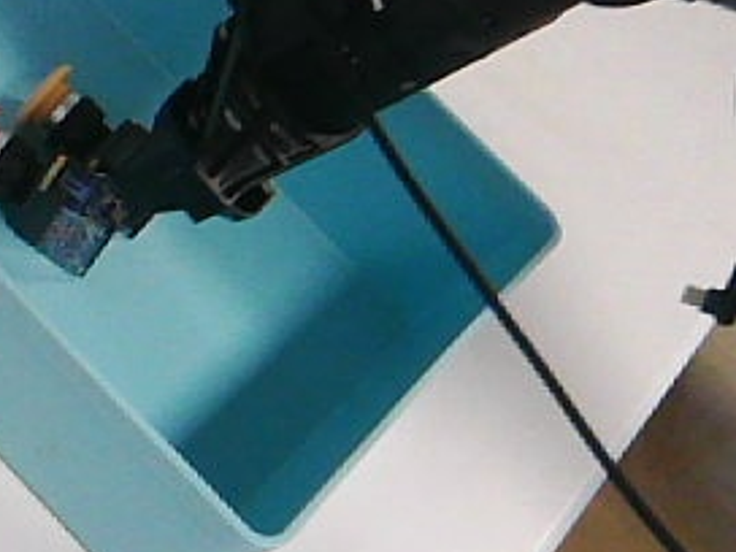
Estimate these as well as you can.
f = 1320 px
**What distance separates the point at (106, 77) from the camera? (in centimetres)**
64.0 centimetres

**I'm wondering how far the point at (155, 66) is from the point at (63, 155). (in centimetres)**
12.3 centimetres

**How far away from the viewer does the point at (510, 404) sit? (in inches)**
26.8 inches

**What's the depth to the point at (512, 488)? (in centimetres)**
65.4 centimetres

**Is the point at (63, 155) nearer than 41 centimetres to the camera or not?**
no

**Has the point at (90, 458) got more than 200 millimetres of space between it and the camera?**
yes

